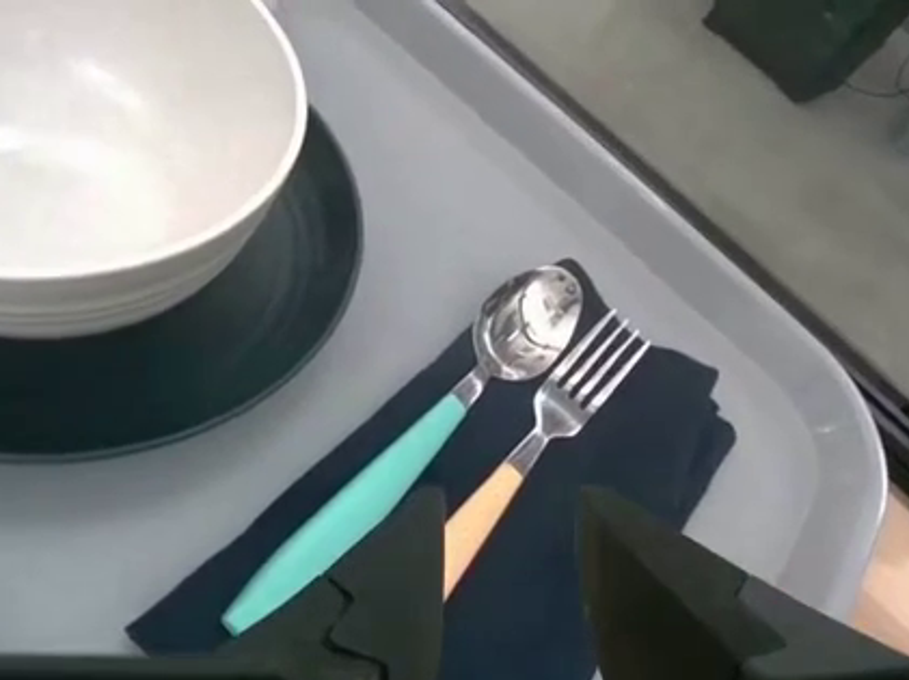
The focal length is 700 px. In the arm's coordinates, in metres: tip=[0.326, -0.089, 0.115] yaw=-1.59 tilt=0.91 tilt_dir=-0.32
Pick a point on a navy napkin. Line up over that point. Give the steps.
Navy napkin: pixel (635, 441)
Spot straight below the gripper: (330, 638)
Error right in the image ≈ 0.117 m
Error up in the image ≈ 0.081 m
Image right, in the arm's axes = (cos(yaw), sin(yaw)) = (cos(-1.59), sin(-1.59)) = (-0.019, -1.000)
Image up, in the arm's axes = (-sin(yaw), cos(yaw)) = (1.000, -0.019)
Move = error right × image right + error up × image up = 0.117 × (-0.019, -1.000) + 0.081 × (1.000, -0.019) = (0.079, -0.119) m
Target = tip + move = (0.326, -0.089) + (0.079, -0.119) = (0.405, -0.208) m
Distance to move = √(0.079² + (-0.119)²) = 0.143 m
Lined up already (within 0.02 m)? 0.143 ≥ 0.02, so no
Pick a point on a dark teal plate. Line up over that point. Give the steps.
Dark teal plate: pixel (74, 378)
Spot straight below the gripper: (330, 638)
Error right in the image ≈ -0.087 m
Error up in the image ≈ 0.069 m
Image right, in the arm's axes = (cos(yaw), sin(yaw)) = (cos(-1.59), sin(-1.59)) = (-0.019, -1.000)
Image up, in the arm's axes = (-sin(yaw), cos(yaw)) = (1.000, -0.019)
Move = error right × image right + error up × image up = -0.087 × (-0.019, -1.000) + 0.069 × (1.000, -0.019) = (0.071, 0.086) m
Target = tip + move = (0.326, -0.089) + (0.071, 0.086) = (0.397, -0.003) m
Distance to move = √(0.071² + 0.086²) = 0.112 m
Lined up already (within 0.02 m)? 0.112 ≥ 0.02, so no
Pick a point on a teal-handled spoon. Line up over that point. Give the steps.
Teal-handled spoon: pixel (396, 467)
Spot straight below the gripper: (330, 638)
Error right in the image ≈ 0.016 m
Error up in the image ≈ 0.054 m
Image right, in the arm's axes = (cos(yaw), sin(yaw)) = (cos(-1.59), sin(-1.59)) = (-0.019, -1.000)
Image up, in the arm's axes = (-sin(yaw), cos(yaw)) = (1.000, -0.019)
Move = error right × image right + error up × image up = 0.016 × (-0.019, -1.000) + 0.054 × (1.000, -0.019) = (0.054, -0.017) m
Target = tip + move = (0.326, -0.089) + (0.054, -0.017) = (0.380, -0.106) m
Distance to move = √(0.054² + (-0.017)²) = 0.057 m
Lined up already (within 0.02 m)? 0.057 ≥ 0.02, so no
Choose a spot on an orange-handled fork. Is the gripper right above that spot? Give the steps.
Orange-handled fork: pixel (553, 400)
Spot straight below the gripper: (330, 638)
Error right in the image ≈ 0.084 m
Error up in the image ≈ 0.096 m
Image right, in the arm's axes = (cos(yaw), sin(yaw)) = (cos(-1.59), sin(-1.59)) = (-0.019, -1.000)
Image up, in the arm's axes = (-sin(yaw), cos(yaw)) = (1.000, -0.019)
Move = error right × image right + error up × image up = 0.084 × (-0.019, -1.000) + 0.096 × (1.000, -0.019) = (0.094, -0.086) m
Target = tip + move = (0.326, -0.089) + (0.094, -0.086) = (0.420, -0.175) m
Distance to move = √(0.094² + (-0.086)²) = 0.127 m
Lined up (within 0.02 m)? 0.127 ≥ 0.02, so no
